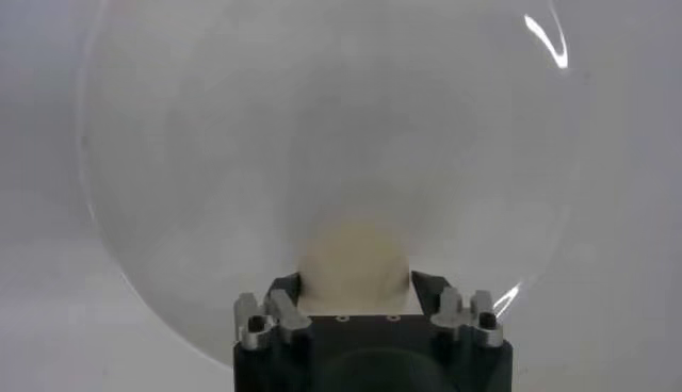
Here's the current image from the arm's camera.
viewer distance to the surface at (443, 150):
244 mm.
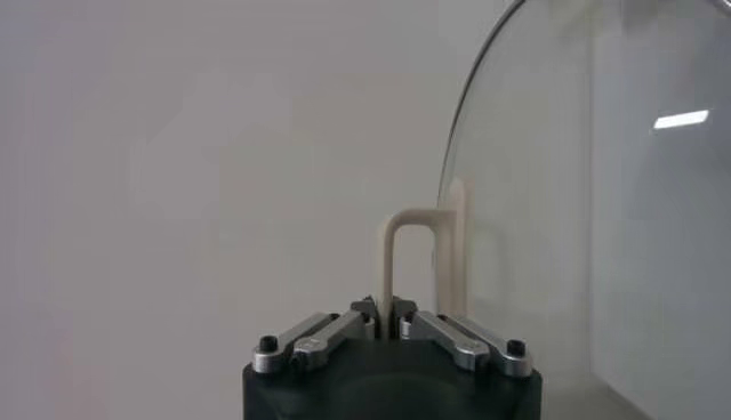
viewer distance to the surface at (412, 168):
548 mm.
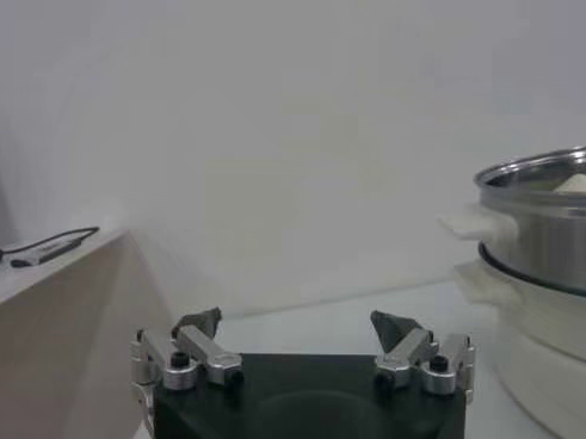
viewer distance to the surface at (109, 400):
764 mm.
